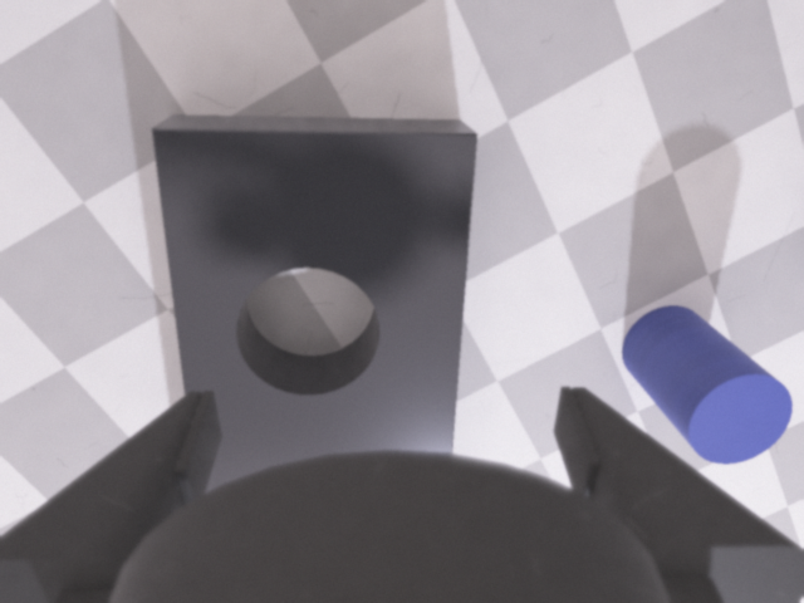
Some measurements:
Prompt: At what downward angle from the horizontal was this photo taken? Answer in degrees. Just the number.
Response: 65

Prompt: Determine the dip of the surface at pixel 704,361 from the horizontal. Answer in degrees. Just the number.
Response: 90

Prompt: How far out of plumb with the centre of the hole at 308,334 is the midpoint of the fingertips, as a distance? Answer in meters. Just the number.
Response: 0.02

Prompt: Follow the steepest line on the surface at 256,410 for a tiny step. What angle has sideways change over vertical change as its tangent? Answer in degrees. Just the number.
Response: 90

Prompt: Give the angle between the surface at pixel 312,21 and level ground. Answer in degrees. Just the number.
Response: 0

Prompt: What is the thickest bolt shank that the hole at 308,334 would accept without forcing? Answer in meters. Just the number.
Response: 0.04

